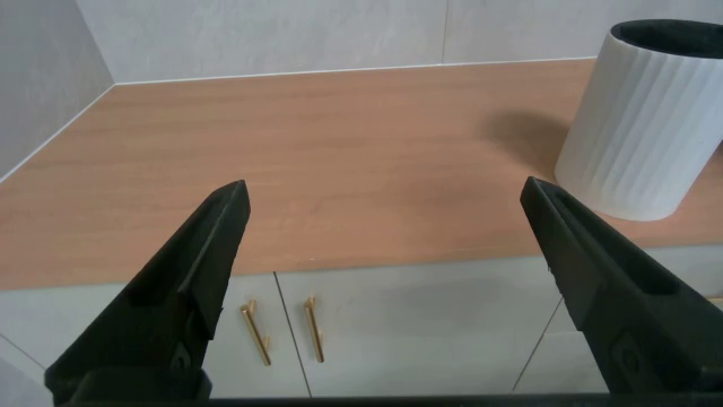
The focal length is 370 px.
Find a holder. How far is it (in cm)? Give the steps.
Pixel: (644, 124)
Edges: (614, 216), (689, 21)
Apparent span = √((689 − 614)² + (216 − 21)²) = 209 px
Real span ≈ 23.8 cm
Distance from the camera = focal length × real span / apparent span = 370 × 23.8 / 209 = 42.1 cm
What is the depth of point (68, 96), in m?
0.720
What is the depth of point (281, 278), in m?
0.434
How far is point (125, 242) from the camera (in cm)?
44.3
